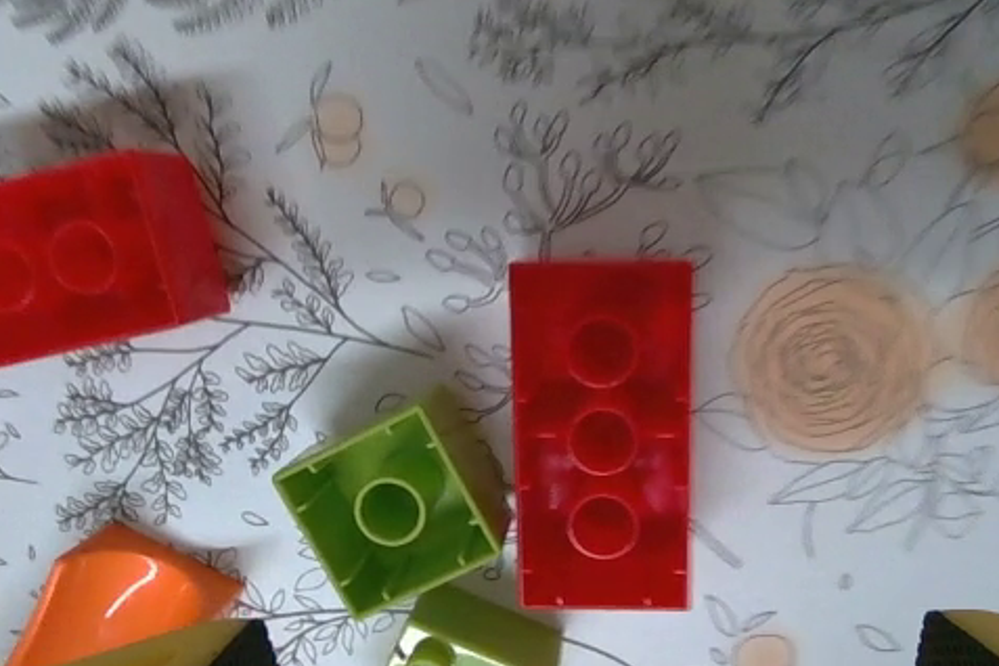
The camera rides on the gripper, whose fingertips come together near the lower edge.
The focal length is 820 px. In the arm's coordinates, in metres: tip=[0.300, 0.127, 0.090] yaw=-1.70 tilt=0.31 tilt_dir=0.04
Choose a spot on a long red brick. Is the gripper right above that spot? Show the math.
Long red brick: pixel (602, 432)
Spot straight below the gripper: (611, 494)
Error right in the picture ≈ -0.002 m
Error up in the picture ≈ 0.012 m
Picture right, in the arm's axes = (cos(yaw), sin(yaw)) = (cos(-1.70), sin(-1.70)) = (-0.129, -0.992)
Picture up, in the arm's axes = (-sin(yaw), cos(yaw)) = (0.992, -0.129)
Move = error right × picture right + error up × picture up = -0.002 × (-0.129, -0.992) + 0.012 × (0.992, -0.129) = (0.012, 0.000) m
Target = tip + move = (0.300, 0.127) + (0.012, 0.000) = (0.312, 0.127) m
Length of the move = √(0.012² + 0.000²) = 0.012 m
Lined up (within 0.02 m)? 0.012 < 0.02, so yes
